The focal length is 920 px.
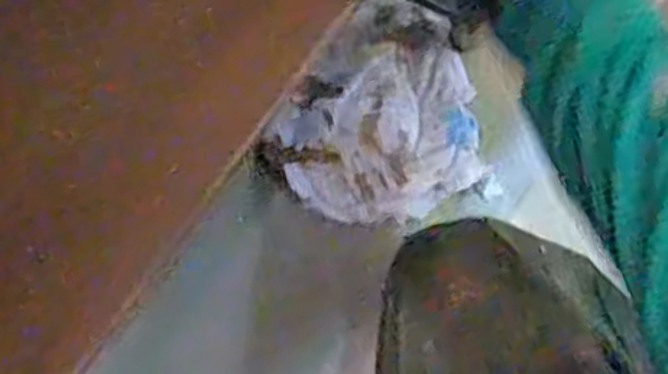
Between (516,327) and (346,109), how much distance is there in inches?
9.76

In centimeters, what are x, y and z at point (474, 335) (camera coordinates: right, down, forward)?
(8.5, 9.0, 55.9)

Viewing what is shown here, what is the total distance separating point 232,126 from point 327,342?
0.185 m

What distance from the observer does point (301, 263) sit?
0.722m

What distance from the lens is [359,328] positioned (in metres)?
0.710

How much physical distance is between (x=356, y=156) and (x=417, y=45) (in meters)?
0.101

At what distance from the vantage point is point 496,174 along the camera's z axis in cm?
71.7

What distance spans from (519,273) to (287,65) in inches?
10.22

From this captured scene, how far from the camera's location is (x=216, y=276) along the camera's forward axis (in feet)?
2.363

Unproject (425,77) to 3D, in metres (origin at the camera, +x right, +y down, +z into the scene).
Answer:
(0.073, -0.087, 0.725)

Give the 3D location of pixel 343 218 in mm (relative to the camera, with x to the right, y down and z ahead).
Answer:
(7, 25, 723)

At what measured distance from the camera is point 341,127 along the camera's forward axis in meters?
0.728

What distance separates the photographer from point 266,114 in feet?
2.395

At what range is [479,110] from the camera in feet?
2.363

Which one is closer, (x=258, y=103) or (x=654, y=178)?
(x=654, y=178)

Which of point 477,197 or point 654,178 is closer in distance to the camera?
point 654,178

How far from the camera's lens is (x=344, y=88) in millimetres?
729

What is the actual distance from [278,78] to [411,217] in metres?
0.152

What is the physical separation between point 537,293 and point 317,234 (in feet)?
0.681

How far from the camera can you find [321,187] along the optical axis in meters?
0.726

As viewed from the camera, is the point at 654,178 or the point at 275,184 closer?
the point at 654,178
